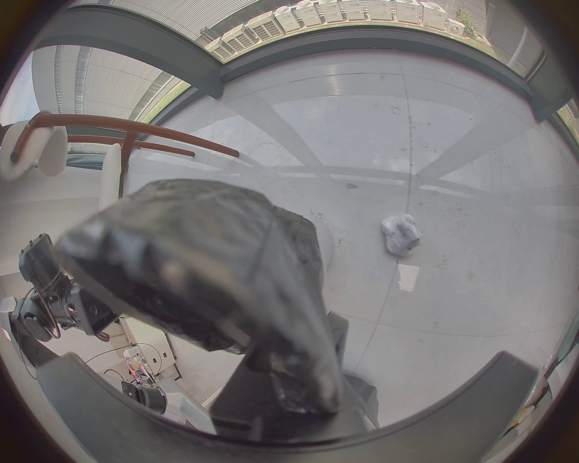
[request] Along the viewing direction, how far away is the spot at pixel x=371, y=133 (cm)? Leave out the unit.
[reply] 36.7
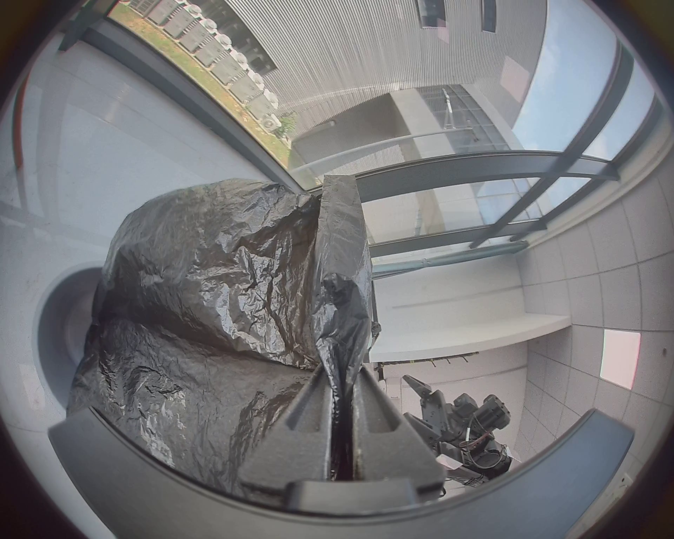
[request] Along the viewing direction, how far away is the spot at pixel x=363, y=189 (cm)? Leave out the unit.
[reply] 93.3
